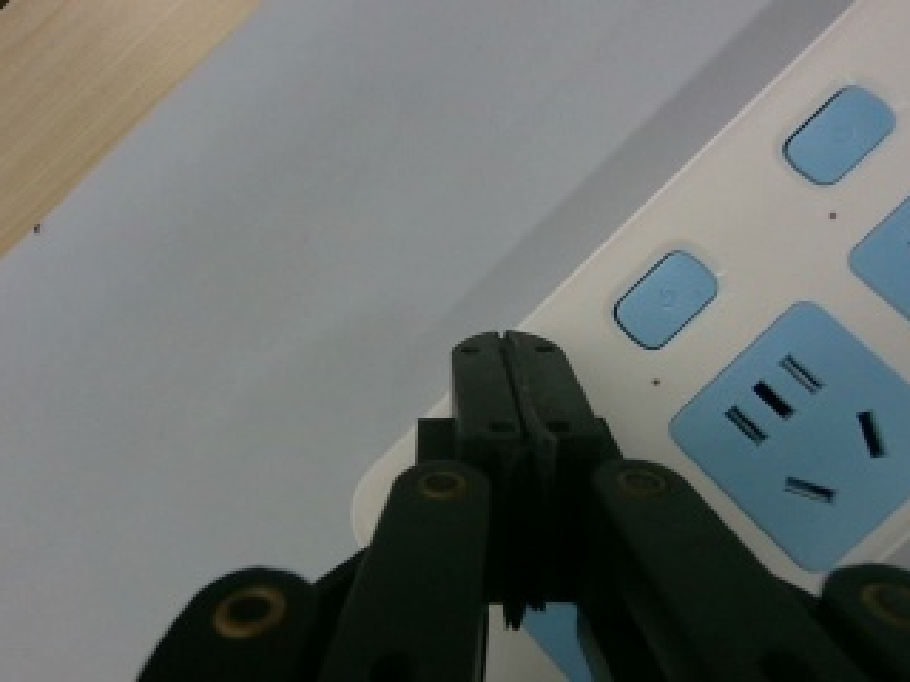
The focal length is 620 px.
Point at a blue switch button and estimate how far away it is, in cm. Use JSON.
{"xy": [666, 296], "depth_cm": 11.2}
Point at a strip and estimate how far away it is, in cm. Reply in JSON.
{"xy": [760, 328], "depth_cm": 10.8}
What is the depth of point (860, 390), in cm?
10.3
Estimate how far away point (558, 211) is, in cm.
14.9
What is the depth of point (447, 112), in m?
0.159
